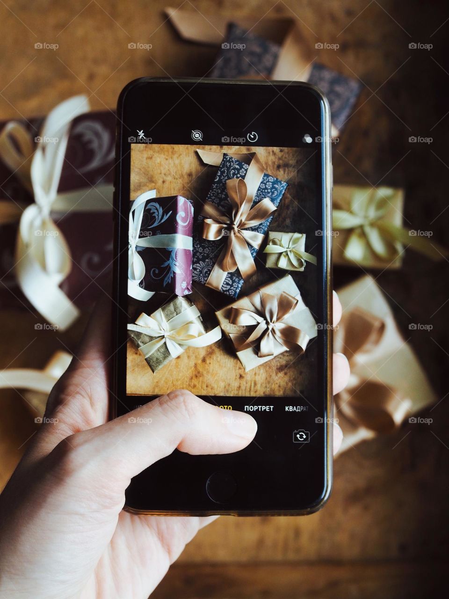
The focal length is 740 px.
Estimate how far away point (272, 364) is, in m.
0.242
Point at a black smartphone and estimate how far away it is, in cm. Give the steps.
Position in the image: (226, 284)
Edges: (213, 81), (243, 512)
Size in the image = √((243 - 213)² + (512 - 81)²) = 432 px
Actual size ≈ 14.0 cm
Depth = focal length · actual size / size in the image = 740 · 14.0 / 432 = 24.0 cm
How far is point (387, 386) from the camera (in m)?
0.292
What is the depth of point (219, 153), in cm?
24.2
